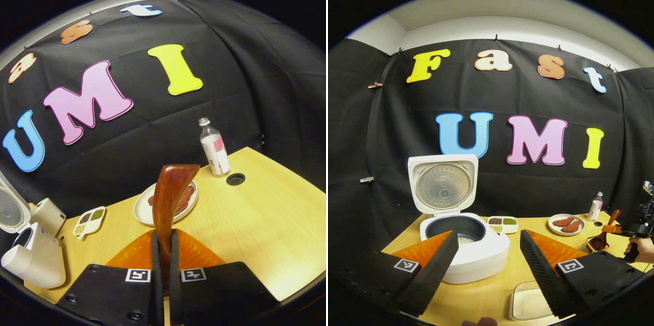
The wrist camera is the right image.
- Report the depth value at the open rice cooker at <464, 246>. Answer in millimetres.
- 306 millimetres.
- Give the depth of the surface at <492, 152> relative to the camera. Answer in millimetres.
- 773 millimetres.
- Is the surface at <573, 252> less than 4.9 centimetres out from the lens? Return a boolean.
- False
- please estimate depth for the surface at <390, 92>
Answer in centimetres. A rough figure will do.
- 69 centimetres.
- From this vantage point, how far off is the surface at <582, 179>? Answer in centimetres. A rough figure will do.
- 76 centimetres.
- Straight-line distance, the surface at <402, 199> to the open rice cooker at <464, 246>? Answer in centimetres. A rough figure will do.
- 73 centimetres.
